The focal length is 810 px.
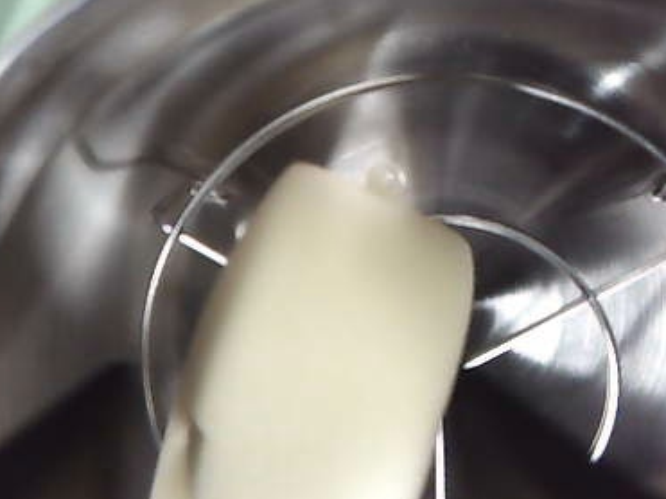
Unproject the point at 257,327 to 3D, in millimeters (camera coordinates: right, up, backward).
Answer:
(-10, -10, -103)

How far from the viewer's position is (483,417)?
105 millimetres

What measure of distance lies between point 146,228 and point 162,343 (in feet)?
0.064

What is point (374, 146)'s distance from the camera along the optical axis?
0.458 feet

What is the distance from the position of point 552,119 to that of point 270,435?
70 mm

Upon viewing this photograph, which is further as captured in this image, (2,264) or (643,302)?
(643,302)

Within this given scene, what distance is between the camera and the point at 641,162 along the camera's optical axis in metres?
0.137

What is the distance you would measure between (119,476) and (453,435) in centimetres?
4.7

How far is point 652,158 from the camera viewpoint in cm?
13.6

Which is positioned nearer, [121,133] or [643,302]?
[121,133]

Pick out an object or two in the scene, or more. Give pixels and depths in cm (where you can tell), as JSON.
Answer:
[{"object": "wire rack", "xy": [595, 286]}, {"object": "steel pot", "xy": [22, 178], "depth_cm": 10.0}, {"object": "smooth cream bun", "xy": [316, 377], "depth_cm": 10.5}]

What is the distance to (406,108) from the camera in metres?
0.137

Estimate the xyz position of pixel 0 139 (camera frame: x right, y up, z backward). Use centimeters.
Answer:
(-3.9, 1.3, -9.2)

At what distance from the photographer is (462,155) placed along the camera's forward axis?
14.1cm

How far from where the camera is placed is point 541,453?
9.5 centimetres

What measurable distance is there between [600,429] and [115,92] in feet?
0.348

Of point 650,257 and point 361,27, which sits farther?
point 650,257

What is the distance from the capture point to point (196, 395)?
4.14 inches
